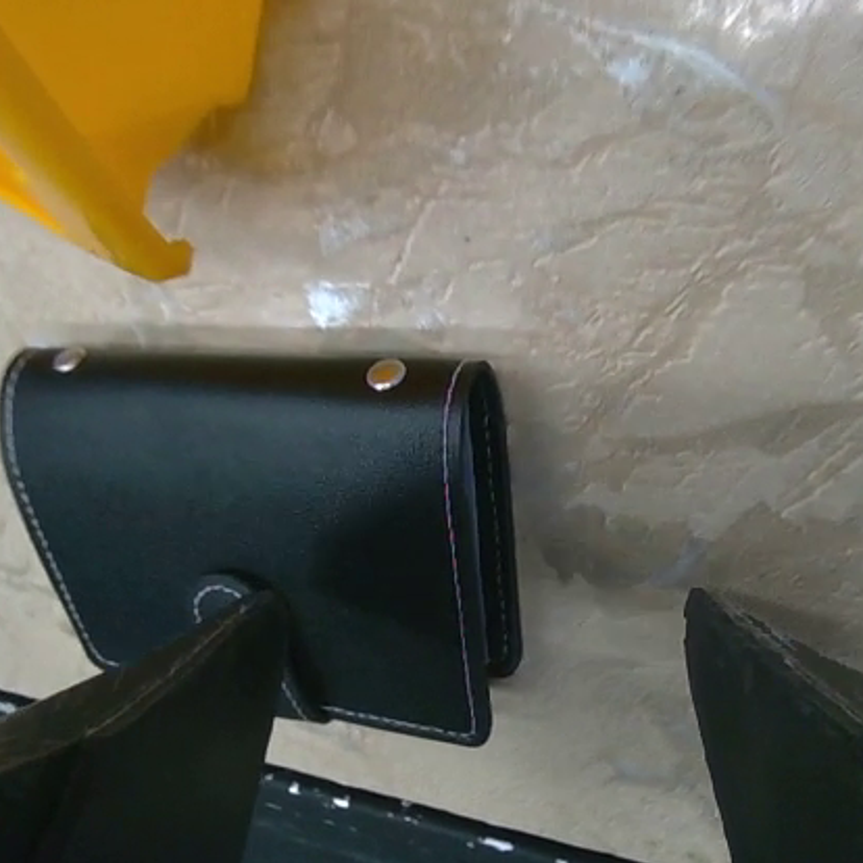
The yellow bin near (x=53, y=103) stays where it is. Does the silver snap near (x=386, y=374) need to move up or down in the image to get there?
up
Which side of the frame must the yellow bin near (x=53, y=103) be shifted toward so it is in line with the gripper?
right
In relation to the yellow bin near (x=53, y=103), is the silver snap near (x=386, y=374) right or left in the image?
right
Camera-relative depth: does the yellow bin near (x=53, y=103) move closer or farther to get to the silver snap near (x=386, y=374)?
farther
